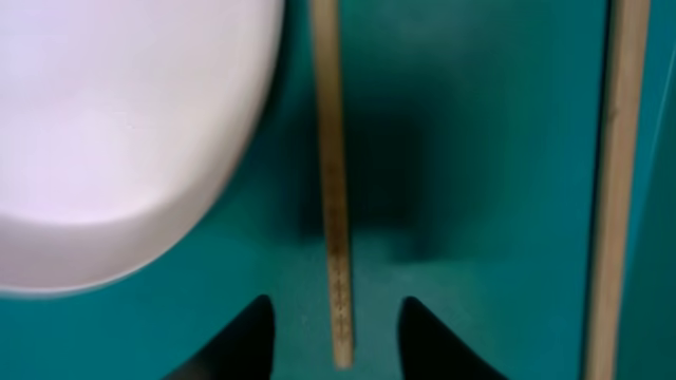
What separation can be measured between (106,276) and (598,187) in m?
0.155

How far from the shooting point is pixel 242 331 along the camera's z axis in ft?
0.231

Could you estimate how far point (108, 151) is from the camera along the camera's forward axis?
116mm

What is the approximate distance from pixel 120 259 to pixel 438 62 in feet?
0.384

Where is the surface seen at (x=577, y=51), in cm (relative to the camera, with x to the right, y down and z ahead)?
(6.7, -3.8, 9.4)

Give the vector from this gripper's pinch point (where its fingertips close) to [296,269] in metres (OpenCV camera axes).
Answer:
(-0.013, -0.006, 0.027)

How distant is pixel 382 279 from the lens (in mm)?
118

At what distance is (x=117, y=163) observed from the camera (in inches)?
4.60

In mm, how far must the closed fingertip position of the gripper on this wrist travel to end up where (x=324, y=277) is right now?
26

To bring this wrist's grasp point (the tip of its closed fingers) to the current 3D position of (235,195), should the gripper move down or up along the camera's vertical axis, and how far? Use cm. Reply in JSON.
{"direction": "up", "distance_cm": 3.2}

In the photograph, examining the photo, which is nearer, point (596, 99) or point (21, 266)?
point (596, 99)

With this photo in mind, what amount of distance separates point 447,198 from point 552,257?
0.039 m

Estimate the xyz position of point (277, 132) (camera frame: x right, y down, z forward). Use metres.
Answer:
(-0.018, -0.018, 0.110)

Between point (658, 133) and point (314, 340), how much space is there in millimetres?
126

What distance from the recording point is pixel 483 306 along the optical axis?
0.116 metres

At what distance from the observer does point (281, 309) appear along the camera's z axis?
0.126m

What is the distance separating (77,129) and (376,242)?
109 mm

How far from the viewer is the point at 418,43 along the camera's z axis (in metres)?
0.098

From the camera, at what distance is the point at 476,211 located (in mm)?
108

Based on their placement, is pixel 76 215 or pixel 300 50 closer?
pixel 300 50

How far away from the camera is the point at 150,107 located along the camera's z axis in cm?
11.0

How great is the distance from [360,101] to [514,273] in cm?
7.5

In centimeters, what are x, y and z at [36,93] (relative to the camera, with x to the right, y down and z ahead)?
(-10.1, -3.2, 11.5)

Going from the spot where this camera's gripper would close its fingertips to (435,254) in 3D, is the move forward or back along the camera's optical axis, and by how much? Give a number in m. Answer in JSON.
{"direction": "forward", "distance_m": 0.019}
